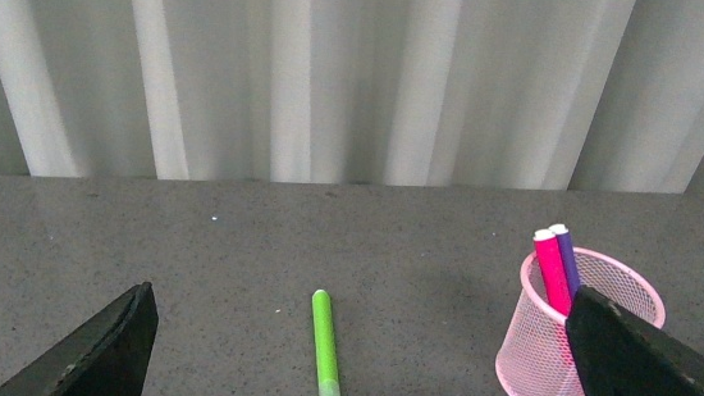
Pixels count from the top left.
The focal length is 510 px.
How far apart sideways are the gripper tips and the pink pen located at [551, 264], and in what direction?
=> Right by 15.2 centimeters
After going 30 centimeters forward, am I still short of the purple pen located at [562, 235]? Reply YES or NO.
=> NO
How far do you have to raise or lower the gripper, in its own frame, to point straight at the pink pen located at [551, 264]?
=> Down by 13.9 centimeters
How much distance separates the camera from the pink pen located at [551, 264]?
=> Approximately 34.1 centimeters
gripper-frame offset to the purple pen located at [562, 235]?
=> Right by 15.6 centimeters, down by 11.8 centimeters, forward by 19.9 centimeters
